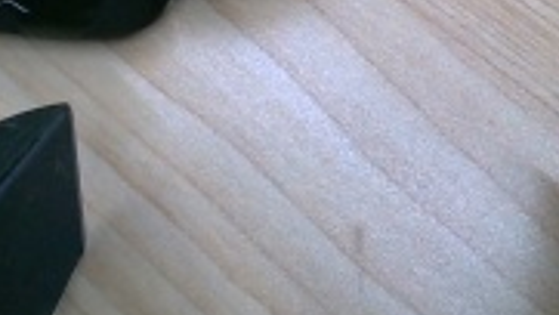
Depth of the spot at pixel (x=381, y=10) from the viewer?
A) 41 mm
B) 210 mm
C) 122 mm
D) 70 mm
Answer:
C
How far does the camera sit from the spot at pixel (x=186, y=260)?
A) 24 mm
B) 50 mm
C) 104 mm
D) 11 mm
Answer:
C
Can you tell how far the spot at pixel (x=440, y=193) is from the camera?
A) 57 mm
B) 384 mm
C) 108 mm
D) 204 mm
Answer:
C
